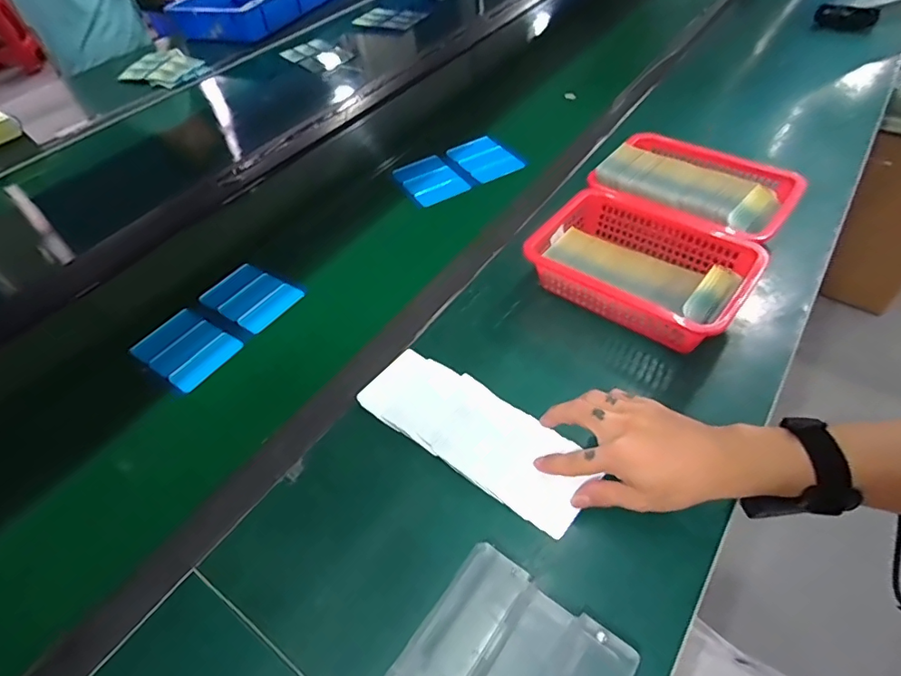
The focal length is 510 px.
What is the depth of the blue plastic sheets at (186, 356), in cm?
59.7
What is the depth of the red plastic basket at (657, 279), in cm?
58.0
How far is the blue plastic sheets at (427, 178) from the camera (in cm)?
80.1
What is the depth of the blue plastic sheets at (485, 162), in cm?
82.0
